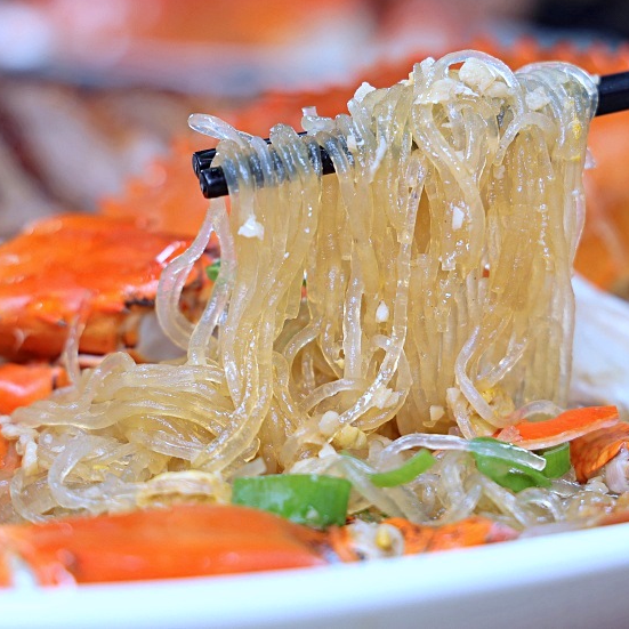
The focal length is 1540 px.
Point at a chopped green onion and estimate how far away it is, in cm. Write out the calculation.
Pixel: (296, 497)
Edges: (232, 489), (346, 503)
Span in pixels = √((346 - 232)² + (503 - 489)²) = 115 px
Real span ≈ 1.8 cm
Depth = focal length × real span / span in pixels = 1540 × 1.8 / 115 = 24.1 cm
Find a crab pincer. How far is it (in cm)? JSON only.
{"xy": [6, 293], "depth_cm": 29.7}
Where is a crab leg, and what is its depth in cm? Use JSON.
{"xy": [160, 546], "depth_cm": 22.5}
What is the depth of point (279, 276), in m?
0.27
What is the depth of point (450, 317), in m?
0.28
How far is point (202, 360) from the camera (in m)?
0.27
